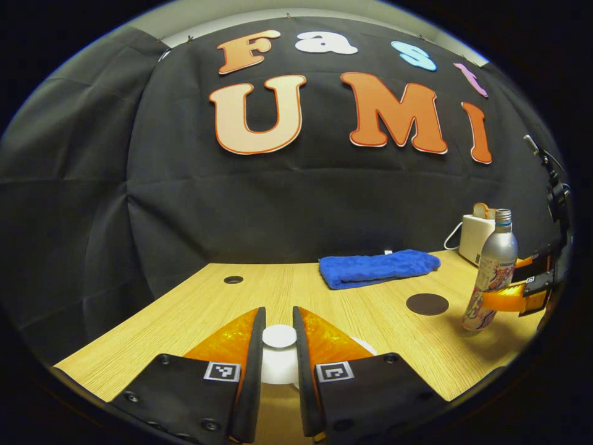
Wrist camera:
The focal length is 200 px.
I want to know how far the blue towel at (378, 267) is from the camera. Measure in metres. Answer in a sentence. The blue towel at (378, 267) is at a depth of 0.479 m.
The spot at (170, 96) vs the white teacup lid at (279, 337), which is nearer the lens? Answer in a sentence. Comparing how far the spot at (170, 96) and the white teacup lid at (279, 337) are from the camera, the nearer is the white teacup lid at (279, 337).
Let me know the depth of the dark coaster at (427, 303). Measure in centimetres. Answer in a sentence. Along the camera's viewing axis, the dark coaster at (427, 303) is 31.1 cm out.
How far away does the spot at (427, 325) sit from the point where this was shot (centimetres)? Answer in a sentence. The depth of the spot at (427, 325) is 24.5 cm.
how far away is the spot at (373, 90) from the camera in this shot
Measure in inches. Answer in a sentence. In this image, the depth of the spot at (373, 90) is roughly 18.2 in.
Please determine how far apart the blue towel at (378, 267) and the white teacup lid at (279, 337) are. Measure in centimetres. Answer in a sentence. The direct distance between the blue towel at (378, 267) and the white teacup lid at (279, 337) works out to 44.9 cm.
